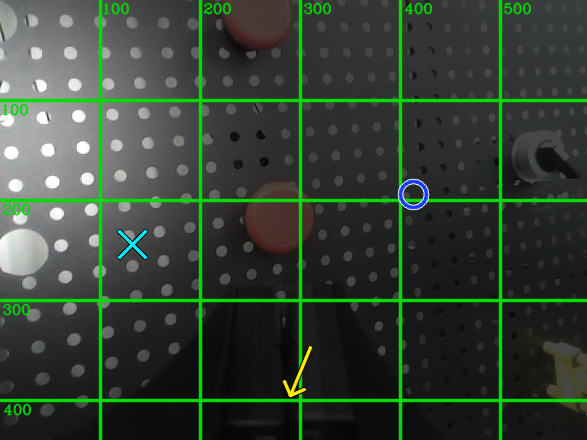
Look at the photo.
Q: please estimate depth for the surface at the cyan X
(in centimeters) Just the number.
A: 23.7
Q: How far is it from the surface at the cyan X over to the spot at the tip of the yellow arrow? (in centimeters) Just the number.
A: 17.9
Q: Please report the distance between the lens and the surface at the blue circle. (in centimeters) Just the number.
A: 29.9
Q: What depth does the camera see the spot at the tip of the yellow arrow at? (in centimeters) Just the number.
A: 7.8
